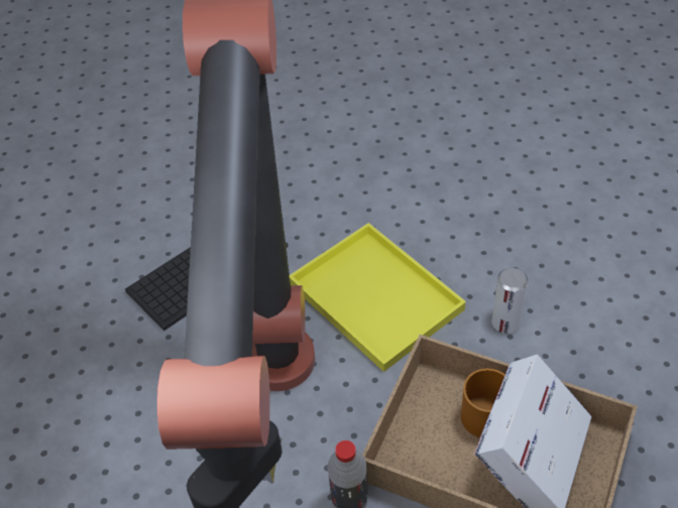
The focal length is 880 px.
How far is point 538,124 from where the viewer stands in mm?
1994

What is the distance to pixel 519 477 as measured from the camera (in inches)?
51.45

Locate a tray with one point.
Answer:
(377, 295)

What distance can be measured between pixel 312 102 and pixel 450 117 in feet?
1.074

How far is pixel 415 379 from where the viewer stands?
5.120 ft

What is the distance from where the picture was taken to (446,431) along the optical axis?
1489mm

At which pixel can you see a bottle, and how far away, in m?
[347,477], 1.313 m

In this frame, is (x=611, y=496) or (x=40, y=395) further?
(x=40, y=395)

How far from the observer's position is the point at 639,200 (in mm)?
1825

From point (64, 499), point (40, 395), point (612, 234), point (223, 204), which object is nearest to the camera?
point (223, 204)

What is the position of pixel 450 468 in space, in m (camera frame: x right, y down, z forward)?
(0.183, 0.352, 1.445)

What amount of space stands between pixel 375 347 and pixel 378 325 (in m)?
0.050

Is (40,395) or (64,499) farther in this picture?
(40,395)

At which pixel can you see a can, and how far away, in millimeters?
[510, 300], 1540 millimeters

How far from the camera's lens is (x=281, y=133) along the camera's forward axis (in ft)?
6.605

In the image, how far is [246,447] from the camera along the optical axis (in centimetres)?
95.2

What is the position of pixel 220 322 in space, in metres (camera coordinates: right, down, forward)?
(-0.128, 0.074, 0.962)

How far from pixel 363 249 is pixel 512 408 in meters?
0.538

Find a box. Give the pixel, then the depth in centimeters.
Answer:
(534, 435), 133.4 centimeters

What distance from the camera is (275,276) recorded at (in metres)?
1.391

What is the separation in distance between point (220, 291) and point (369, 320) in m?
0.707
